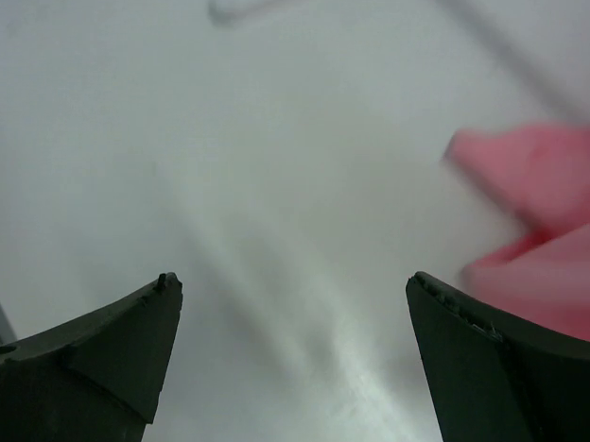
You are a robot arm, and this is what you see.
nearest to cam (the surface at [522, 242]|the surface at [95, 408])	the surface at [95, 408]
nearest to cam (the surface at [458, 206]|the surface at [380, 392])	the surface at [380, 392]
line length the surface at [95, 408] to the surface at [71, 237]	27 centimetres
